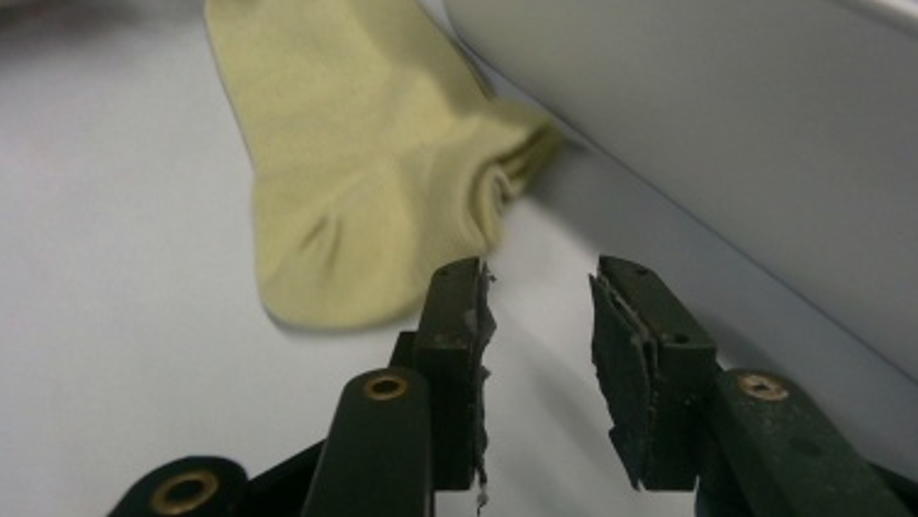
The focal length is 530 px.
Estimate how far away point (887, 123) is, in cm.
8.7
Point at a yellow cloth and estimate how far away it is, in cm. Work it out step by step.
Position in the image: (393, 154)
Edge pixels: (253, 158), (521, 106)
Size in the image = sqrt((521 - 253)**2 + (158 - 106)**2) = 273 px
True size ~ 9.3 cm
Depth = focal length * true size / size in the image = 530 * 9.3 / 273 = 18.1 cm
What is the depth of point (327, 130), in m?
0.184
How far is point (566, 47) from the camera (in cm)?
14.5
